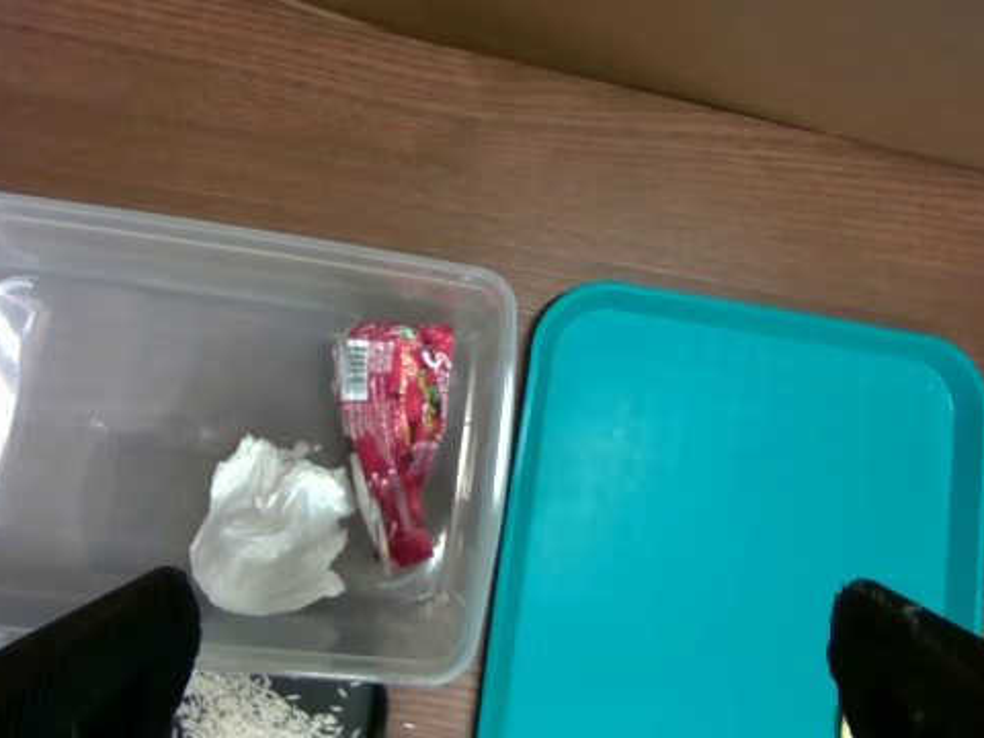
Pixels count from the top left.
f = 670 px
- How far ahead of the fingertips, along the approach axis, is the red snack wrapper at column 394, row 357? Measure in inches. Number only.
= 10.5
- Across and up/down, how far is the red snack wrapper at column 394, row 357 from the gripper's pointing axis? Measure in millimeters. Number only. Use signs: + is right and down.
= (-68, 85)
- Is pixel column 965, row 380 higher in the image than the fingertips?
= yes
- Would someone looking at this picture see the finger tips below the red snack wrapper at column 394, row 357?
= yes
